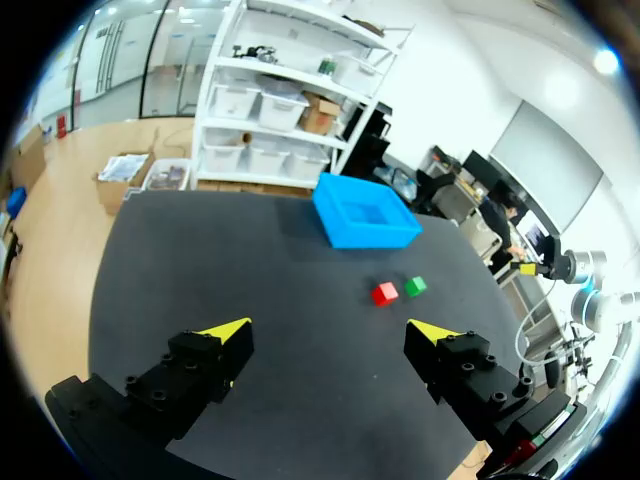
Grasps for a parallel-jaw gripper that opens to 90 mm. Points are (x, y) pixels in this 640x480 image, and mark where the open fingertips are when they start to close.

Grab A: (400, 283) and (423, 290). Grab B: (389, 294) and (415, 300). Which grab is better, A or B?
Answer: A

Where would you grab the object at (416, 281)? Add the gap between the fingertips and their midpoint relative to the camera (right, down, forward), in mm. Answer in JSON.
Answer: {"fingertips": [[405, 274], [422, 303]], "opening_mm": 75, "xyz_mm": [181, 94, 420]}

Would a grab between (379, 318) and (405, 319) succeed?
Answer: No

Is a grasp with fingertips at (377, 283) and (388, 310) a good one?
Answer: Yes

